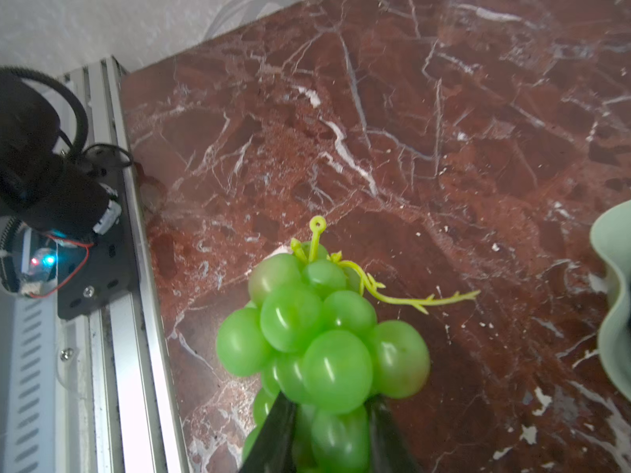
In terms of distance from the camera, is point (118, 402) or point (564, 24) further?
point (564, 24)

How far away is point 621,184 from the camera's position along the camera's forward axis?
232mm

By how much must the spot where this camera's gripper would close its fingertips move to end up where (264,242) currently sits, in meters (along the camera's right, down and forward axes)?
(-0.053, -0.045, 0.170)

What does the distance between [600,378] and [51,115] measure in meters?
0.451

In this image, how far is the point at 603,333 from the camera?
0.136 metres

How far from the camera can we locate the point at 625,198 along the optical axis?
8.89 inches

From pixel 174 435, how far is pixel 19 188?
20.7 centimetres

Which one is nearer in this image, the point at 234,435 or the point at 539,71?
the point at 234,435

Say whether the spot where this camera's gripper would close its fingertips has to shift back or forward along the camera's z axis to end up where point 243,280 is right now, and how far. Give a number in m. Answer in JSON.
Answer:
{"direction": "forward", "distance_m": 0.156}

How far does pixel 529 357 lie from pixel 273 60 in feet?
1.441

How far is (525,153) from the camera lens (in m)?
0.261

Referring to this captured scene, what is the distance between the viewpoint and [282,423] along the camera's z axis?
0.232 ft

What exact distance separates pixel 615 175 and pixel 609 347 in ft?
0.628

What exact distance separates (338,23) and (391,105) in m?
0.191

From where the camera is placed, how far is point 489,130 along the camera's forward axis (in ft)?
0.918

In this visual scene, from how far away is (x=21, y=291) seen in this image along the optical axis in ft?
0.873

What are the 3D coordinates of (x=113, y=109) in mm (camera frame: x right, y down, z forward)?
(-289, -172, 396)

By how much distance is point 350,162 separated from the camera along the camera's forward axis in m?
0.290

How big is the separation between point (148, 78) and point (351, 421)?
0.516 metres

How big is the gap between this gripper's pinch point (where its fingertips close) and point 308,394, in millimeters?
23

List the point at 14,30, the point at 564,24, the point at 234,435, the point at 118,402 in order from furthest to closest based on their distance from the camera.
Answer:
the point at 14,30
the point at 564,24
the point at 118,402
the point at 234,435

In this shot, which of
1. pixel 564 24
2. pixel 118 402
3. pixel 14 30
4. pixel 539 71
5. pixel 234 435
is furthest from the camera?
pixel 14 30

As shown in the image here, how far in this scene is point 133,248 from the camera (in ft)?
0.924

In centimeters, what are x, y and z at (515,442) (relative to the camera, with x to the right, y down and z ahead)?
(13.2, 12.7, 16.9)

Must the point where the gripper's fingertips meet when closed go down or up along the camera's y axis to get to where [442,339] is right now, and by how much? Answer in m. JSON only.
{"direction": "down", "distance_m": 0.024}

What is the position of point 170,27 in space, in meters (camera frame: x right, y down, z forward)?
(-0.247, -0.334, 0.467)

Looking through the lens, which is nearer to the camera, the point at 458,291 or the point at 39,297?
the point at 458,291
